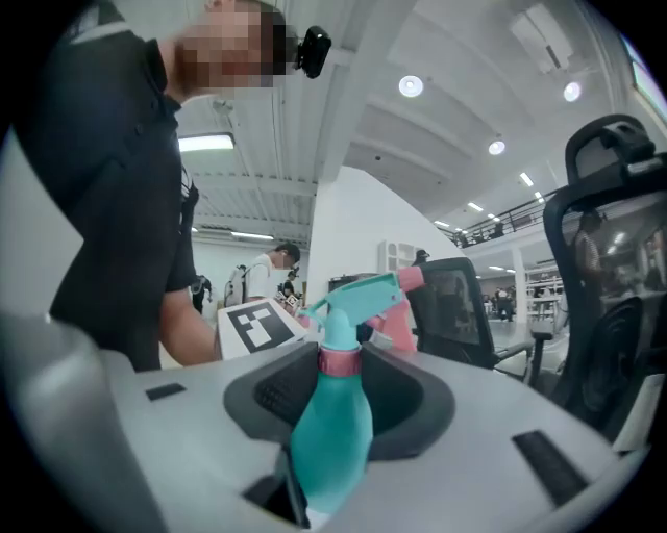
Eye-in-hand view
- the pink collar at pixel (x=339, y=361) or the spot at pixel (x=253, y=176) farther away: The spot at pixel (x=253, y=176).
